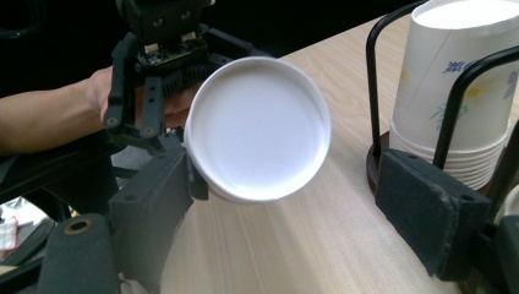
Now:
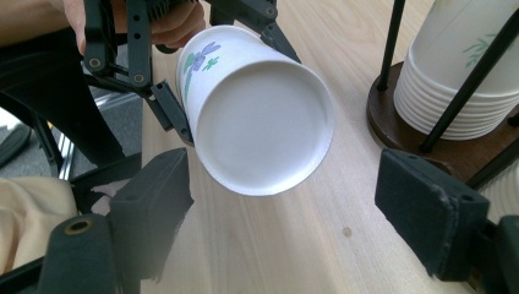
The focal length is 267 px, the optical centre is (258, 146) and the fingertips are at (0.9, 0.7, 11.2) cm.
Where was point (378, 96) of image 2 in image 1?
[375, 161]
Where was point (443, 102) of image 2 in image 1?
[428, 160]
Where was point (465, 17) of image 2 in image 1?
[422, 92]
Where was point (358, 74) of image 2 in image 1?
[355, 143]
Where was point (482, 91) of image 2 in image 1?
[459, 147]
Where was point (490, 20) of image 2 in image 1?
[440, 93]
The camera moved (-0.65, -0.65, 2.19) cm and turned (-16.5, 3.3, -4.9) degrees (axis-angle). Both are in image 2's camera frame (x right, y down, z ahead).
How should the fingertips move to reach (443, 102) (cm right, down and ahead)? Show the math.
Match in image 1: (428, 160)
Lens distortion: small
With the camera's turn undone = (428, 160) rotated by (16.5, -3.3, 4.9) degrees = (412, 97)
Parallax in x = 412 − 443 = -31 px
Pixels from centre = 412 − 258 = 154 px
Depth = (focal length × move right − pixels from centre × move ahead) / parallax = (267 × (-0.65) − 154 × 2.19) / (-31) = (-173.55 − 337.26) / (-31) = -510.81 / (-31) = 16.5 cm
Right of the camera = (x − centre x) × depth / focal length = (443 − 258) × 16.5 / 267 = 11.4 cm
Down from the camera = (y − centre y) × depth / focal length = (102 − 146) × 16.5 / 267 = -2.7 cm
Offset = (right, down, depth) − fingertips = (11.4, -2.7, 16.5) − (0.9, 0.7, 11.2) = (10.5, -3.4, 5.3) cm
Would closing now pinch that exact spot? no
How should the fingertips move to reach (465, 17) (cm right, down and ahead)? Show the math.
Match in image 1: (422, 92)
Lens distortion: small
With the camera's turn undone = (422, 92) rotated by (16.5, -3.3, 4.9) degrees = (424, 24)
Parallax in x = 424 − 465 = -41 px
Pixels from centre = 424 − 258 = 166 px
Depth = (focal length × move right − pixels from centre × move ahead) / parallax = (267 × (-0.65) − 166 × 2.19) / (-41) = (-173.55 − 363.54) / (-41) = -537.09 / (-41) = 13.1 cm
Right of the camera ≈ 10.3 cm
Down from the camera ≈ -6.4 cm
Offset = (right, down, depth) − fingertips = (10.3, -6.4, 13.1) − (0.9, 0.7, 11.2) = (9.4, -7.1, 1.9) cm
Would closing now pinch that exact spot? no
